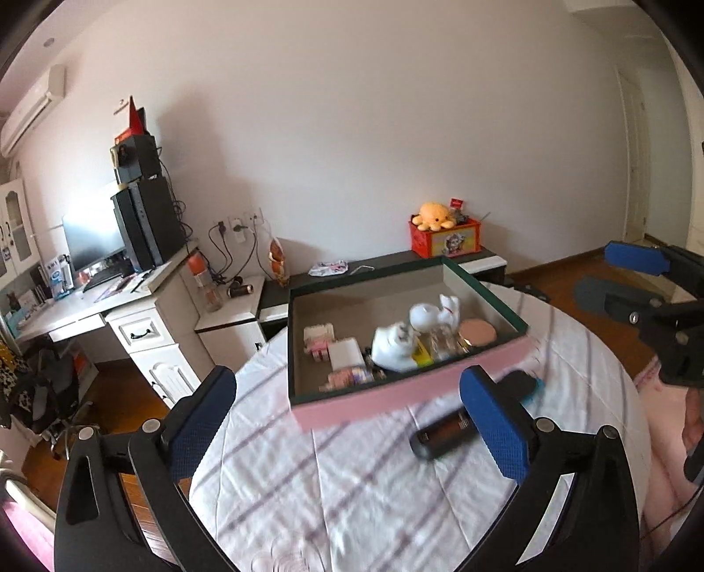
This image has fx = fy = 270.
### Could you tell me how far apart pixel (472, 325) and pixel (174, 199) really are?
About 54.6 inches, straight-line.

### How much larger is the depth of pixel (174, 199) than that of pixel (472, 325)?
My estimate is 32.4 inches.

### Please tell me the depth of pixel (446, 98) as seen from the camera.
43.0 inches or so.

### Estimate the camera's range to pixel (393, 347).
Roughly 11.2 inches.

### What distance is pixel (228, 78) from the camera at?
Approximately 35.6 inches.

